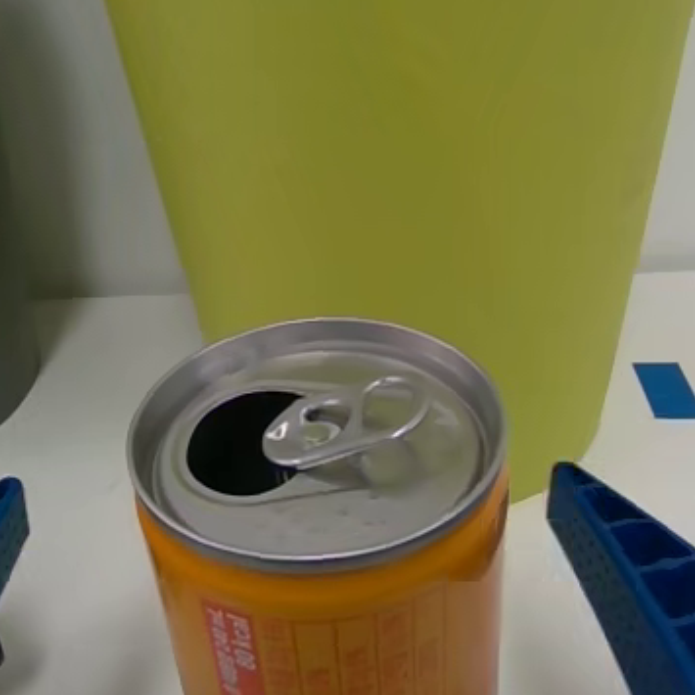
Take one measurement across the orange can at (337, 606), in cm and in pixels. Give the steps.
True size ≈ 4.6 cm
Edges: (163, 606), (500, 606)
Size in the image = 500 − 163 = 337 px
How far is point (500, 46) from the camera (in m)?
0.18
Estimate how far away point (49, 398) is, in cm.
35.5
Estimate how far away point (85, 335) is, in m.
0.40
